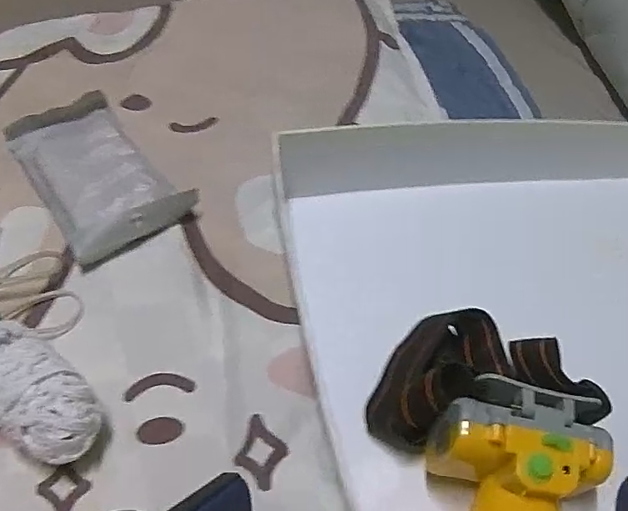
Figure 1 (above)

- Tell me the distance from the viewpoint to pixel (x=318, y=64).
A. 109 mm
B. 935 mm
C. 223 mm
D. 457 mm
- D.
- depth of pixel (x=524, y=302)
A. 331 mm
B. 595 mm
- A.
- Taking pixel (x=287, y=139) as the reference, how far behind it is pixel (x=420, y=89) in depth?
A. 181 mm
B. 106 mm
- B.
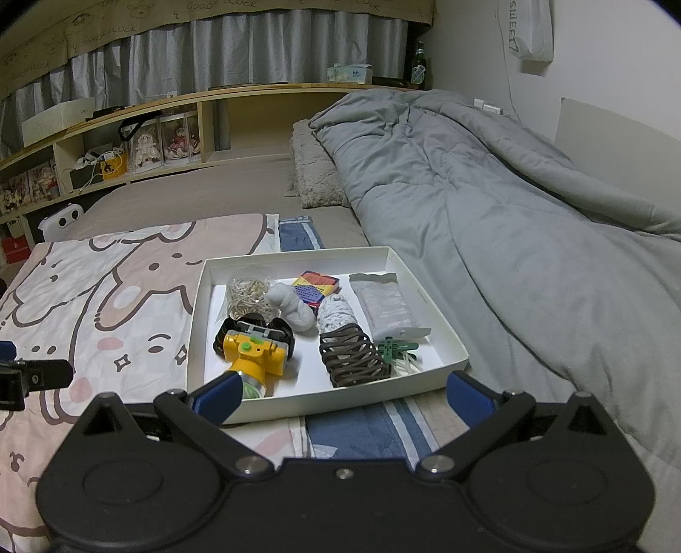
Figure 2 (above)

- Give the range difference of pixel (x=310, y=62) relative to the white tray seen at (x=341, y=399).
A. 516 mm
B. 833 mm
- B.
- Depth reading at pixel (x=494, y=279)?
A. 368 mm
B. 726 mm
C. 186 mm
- A.
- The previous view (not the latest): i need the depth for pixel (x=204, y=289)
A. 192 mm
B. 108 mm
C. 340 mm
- C.
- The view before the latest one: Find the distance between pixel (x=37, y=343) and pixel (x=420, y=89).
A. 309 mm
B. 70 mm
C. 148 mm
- A.
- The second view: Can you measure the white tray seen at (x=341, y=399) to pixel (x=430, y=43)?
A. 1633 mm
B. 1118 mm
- A.
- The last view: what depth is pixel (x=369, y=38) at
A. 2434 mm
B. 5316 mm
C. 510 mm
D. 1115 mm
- D.
